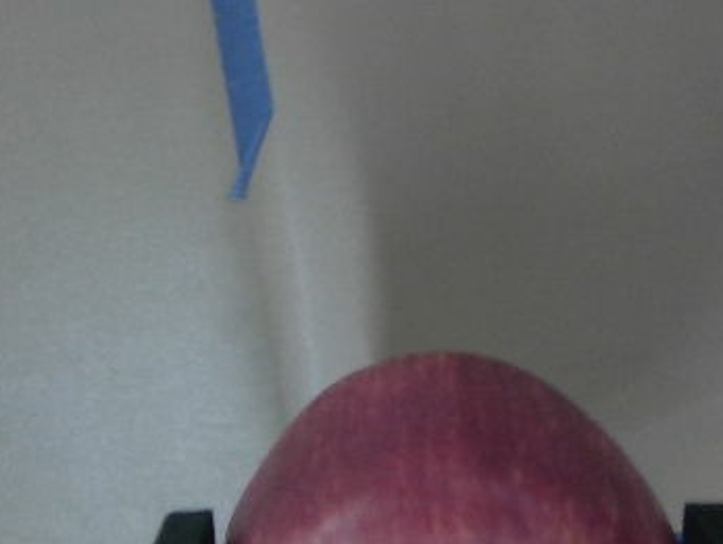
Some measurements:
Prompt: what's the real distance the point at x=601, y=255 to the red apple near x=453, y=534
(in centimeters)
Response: 10.9 cm

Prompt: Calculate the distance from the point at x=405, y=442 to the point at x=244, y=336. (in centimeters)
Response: 9.4 cm

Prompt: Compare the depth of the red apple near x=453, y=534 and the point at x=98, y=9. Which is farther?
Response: the point at x=98, y=9

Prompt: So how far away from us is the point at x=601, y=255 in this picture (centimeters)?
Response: 22.0 cm

